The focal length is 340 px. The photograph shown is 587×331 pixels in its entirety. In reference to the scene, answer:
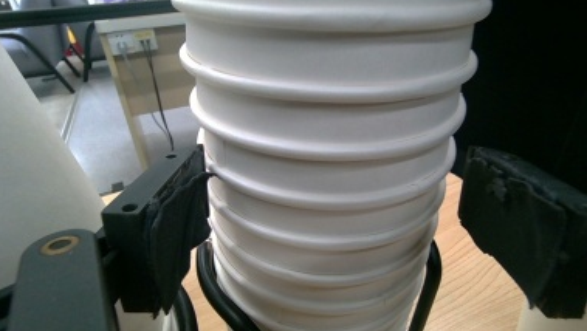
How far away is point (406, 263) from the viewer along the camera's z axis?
8.5cm

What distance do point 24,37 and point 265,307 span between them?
324.4 cm

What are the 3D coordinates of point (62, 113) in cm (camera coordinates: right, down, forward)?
(-163.9, -36.9, 239.6)

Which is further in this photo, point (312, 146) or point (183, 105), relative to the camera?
point (183, 105)

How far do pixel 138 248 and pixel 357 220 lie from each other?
4.4 cm

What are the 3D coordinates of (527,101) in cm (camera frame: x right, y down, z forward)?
(67.6, -18.6, 94.9)

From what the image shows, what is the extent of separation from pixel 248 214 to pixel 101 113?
8.858ft

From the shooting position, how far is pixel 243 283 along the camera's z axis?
0.092 meters

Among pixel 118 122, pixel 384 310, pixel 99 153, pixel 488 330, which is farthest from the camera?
pixel 118 122

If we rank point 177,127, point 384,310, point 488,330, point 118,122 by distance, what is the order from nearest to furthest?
1. point 384,310
2. point 488,330
3. point 177,127
4. point 118,122

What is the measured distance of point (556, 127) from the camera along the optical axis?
902 millimetres

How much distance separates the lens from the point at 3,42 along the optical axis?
239.7cm

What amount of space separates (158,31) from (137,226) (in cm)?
146.6

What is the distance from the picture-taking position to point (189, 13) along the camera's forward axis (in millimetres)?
64

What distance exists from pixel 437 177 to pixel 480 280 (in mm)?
255

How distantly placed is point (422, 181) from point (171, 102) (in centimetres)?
154.3

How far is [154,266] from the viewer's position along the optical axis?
66mm

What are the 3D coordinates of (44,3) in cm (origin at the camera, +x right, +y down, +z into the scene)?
(-189.6, -123.2, 255.2)

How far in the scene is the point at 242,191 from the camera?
0.242 feet

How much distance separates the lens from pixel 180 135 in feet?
5.188

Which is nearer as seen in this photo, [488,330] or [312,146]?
[312,146]

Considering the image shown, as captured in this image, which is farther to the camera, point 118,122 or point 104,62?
point 104,62

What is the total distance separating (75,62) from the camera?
10.465 ft
